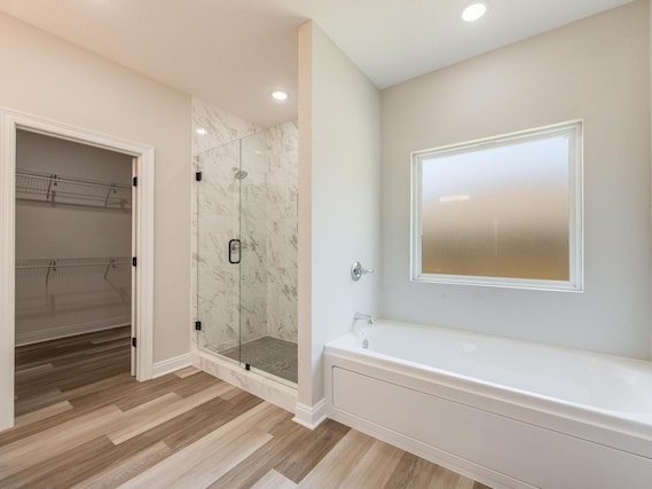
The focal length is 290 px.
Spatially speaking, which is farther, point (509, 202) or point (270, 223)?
point (270, 223)

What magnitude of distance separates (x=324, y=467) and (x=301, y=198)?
1.61m

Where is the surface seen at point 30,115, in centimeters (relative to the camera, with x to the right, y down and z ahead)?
(-204, -90, 203)

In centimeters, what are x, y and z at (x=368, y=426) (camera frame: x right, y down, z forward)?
(28, 119, 186)

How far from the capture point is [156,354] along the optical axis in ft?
8.92

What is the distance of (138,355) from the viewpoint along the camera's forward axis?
8.61 ft

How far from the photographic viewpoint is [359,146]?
2.48 meters

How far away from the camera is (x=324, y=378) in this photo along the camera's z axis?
206cm

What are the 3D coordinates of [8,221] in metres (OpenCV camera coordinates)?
(-2.08, -0.15, 1.93)

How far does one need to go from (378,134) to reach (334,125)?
77 centimetres

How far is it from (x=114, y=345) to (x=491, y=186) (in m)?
4.51

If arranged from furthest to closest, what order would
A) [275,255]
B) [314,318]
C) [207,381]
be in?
[275,255] > [207,381] > [314,318]

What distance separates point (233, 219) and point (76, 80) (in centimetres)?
167

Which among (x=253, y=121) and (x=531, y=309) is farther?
(x=253, y=121)

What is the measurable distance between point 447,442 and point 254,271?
243 centimetres

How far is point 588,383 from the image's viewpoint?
5.76 ft

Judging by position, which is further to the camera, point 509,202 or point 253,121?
point 253,121

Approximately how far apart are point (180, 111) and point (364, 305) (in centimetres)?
262

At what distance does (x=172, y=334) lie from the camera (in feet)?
9.32

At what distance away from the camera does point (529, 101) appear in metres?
2.10

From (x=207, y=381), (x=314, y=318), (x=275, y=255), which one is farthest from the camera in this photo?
(x=275, y=255)

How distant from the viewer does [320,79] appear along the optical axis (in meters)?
2.03

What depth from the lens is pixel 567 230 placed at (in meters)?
2.05
